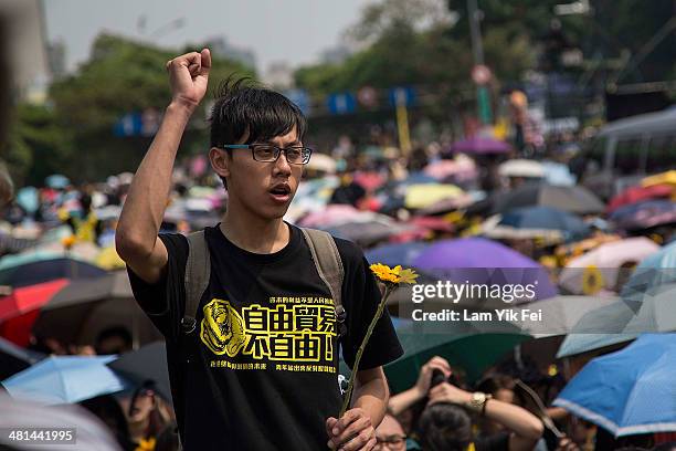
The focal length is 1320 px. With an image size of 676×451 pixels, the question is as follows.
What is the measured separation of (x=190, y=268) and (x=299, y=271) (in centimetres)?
24

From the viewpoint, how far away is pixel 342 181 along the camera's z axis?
20.9m

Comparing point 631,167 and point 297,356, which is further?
point 631,167

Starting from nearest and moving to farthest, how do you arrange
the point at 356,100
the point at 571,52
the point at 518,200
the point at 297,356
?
the point at 297,356
the point at 518,200
the point at 571,52
the point at 356,100

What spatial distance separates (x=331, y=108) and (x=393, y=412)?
67.8m

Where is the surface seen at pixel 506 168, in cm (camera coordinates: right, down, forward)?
(309, -104, 2430)

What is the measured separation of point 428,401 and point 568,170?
70.8 feet

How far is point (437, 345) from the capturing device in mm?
5199

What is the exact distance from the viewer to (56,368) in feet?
21.6

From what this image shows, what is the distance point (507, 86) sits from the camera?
6425cm

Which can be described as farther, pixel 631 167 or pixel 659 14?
pixel 659 14

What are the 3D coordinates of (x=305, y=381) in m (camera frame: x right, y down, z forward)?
(-0.07, 0.33, 2.81)

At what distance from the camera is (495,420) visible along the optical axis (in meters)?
5.18

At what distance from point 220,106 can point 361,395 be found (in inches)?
28.9

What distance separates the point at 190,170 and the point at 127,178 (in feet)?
85.6

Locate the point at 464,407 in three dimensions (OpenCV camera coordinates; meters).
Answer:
(0.49, 0.71, 5.14)

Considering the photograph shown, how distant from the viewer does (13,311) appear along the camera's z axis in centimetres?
902

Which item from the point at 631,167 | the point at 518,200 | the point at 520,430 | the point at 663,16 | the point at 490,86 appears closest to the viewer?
the point at 520,430

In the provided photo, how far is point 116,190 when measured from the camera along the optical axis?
2495cm

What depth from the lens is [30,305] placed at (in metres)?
9.19

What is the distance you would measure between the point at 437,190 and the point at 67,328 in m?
10.6

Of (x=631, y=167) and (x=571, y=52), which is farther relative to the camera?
(x=571, y=52)

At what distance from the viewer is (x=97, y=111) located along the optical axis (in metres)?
78.3
